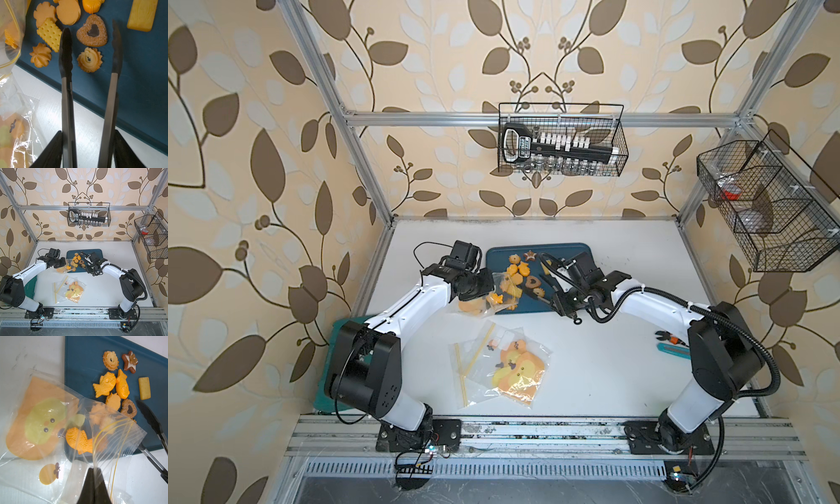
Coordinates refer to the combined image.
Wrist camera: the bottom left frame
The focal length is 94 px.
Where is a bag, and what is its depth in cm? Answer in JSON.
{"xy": [42, 429], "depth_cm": 15.6}
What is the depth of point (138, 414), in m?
0.26
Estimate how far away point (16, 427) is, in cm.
14.4
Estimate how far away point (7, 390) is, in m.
0.15
